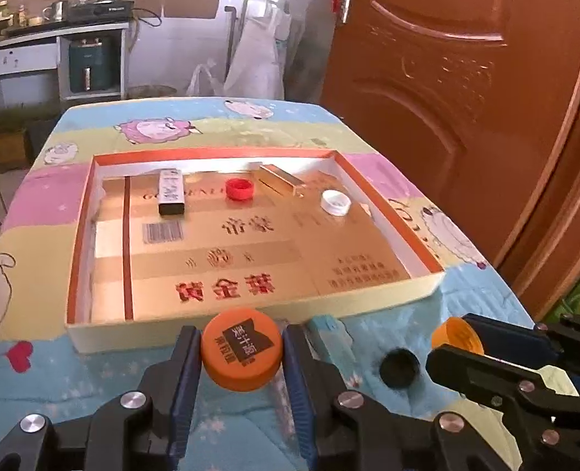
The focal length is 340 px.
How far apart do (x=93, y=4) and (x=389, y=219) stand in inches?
63.28

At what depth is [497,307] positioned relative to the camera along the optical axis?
31.3 centimetres

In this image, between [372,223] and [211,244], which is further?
[372,223]

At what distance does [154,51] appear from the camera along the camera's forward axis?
1683 mm

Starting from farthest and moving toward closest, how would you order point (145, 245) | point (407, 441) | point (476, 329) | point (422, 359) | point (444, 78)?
point (444, 78) → point (145, 245) → point (422, 359) → point (476, 329) → point (407, 441)

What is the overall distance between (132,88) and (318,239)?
192.1 centimetres

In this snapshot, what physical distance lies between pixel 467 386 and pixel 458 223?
26.29 inches

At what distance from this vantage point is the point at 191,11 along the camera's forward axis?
166.4cm

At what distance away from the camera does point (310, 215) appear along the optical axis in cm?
34.7

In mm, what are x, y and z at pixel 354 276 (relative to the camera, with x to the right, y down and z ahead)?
(58, 36, 298)

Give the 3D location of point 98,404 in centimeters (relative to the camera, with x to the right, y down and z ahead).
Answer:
(-11.1, 10.1, 16.0)

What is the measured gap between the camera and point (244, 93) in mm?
1481

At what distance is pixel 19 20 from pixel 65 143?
1.833 meters

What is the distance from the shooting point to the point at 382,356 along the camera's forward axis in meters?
0.237

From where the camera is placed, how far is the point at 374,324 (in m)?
0.259

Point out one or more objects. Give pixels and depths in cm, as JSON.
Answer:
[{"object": "orange cap", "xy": [241, 351], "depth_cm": 11.1}]

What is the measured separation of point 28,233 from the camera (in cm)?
24.7

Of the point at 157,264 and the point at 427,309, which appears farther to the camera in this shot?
the point at 427,309
